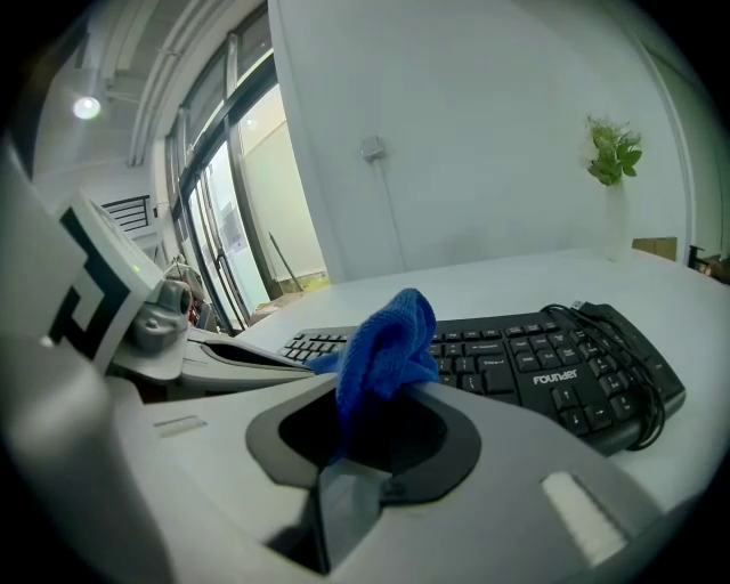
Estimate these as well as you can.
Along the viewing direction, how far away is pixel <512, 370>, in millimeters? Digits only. 107
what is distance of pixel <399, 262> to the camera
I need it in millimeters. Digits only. 716
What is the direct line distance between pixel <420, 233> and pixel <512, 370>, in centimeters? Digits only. 61
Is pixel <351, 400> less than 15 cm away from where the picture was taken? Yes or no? yes
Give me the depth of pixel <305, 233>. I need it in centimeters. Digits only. 121
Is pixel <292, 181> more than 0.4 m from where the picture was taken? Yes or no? yes
